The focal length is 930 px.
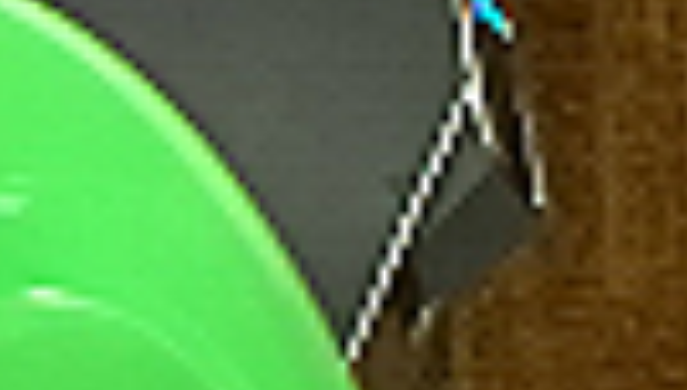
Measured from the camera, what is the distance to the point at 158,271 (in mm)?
151

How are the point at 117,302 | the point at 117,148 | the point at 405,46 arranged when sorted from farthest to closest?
the point at 405,46
the point at 117,302
the point at 117,148

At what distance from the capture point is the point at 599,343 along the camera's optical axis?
739mm

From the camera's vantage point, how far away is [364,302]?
0.460 meters

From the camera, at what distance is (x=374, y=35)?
18.81 inches

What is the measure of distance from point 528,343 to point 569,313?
3.9 cm

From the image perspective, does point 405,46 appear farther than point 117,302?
Yes

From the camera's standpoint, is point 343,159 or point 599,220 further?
point 599,220

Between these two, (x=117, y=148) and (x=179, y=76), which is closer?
(x=117, y=148)

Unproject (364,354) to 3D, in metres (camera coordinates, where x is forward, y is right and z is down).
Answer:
(0.462, 0.009, 0.079)

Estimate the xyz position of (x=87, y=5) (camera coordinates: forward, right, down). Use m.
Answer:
(0.522, -0.147, -0.109)

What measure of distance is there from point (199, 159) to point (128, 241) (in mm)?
31

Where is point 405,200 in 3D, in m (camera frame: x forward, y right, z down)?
(0.461, 0.028, 0.003)

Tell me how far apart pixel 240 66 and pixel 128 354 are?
1.141ft

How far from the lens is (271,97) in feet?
1.607

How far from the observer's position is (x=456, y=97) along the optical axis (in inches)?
18.15

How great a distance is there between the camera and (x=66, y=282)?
16.6 centimetres

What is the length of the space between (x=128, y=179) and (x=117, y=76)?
0.018 metres

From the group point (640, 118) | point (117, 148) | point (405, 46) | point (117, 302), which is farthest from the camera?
point (640, 118)

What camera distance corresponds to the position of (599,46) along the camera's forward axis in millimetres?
730

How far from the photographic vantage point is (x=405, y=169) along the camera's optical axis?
46.4cm

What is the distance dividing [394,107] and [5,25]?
342 mm

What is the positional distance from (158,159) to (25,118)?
0.097ft
